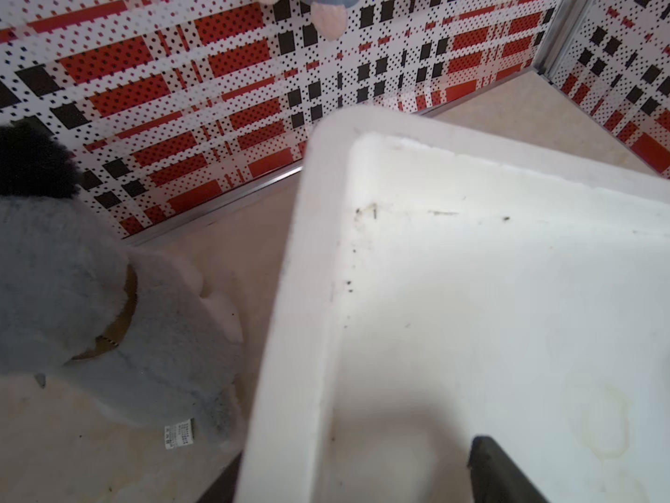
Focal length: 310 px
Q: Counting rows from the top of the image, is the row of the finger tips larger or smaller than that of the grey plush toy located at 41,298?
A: The row number is larger for the finger tips.
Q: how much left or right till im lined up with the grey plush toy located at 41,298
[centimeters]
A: Something like 18.4 cm left.
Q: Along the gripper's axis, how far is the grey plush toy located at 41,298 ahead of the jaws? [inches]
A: About 3.5 in along the axis.
